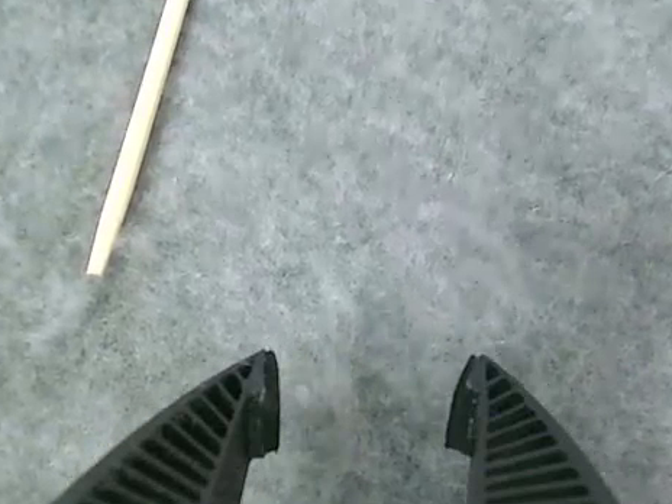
Camera-to-point (304,449) range?
[a] 0.159 m
[b] 0.083 m
[c] 0.043 m
-> [a] 0.159 m
How far does the camera sit from point (319,236)?
[a] 0.095 m
[b] 0.174 m
-> [b] 0.174 m
Depth to point (315,73), please.
[a] 0.090 m
[b] 0.188 m
[c] 0.819 m
[d] 0.392 m
-> [b] 0.188 m
Looking at this photo, what's the depth of point (265,339)?
[a] 0.053 m
[b] 0.164 m
[c] 0.078 m
[d] 0.113 m
-> [b] 0.164 m
